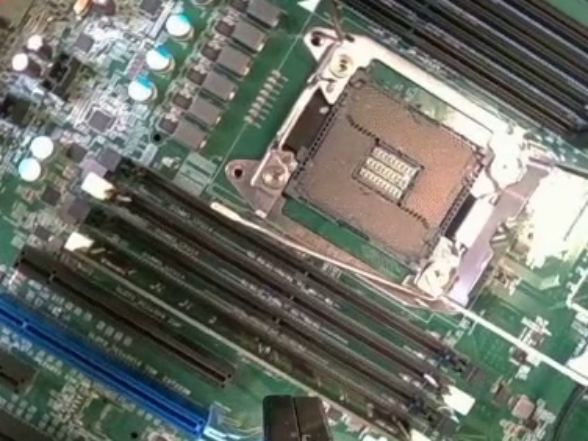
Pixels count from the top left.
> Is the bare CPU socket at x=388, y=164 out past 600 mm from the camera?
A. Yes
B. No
B
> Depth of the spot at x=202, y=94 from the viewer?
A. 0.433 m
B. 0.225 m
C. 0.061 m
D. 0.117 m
B
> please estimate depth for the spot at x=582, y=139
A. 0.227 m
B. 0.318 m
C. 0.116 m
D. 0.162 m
A
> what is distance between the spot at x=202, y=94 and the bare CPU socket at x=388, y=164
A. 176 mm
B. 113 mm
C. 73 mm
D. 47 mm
C
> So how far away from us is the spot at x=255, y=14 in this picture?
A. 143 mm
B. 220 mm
B
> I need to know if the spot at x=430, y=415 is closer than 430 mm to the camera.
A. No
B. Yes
B
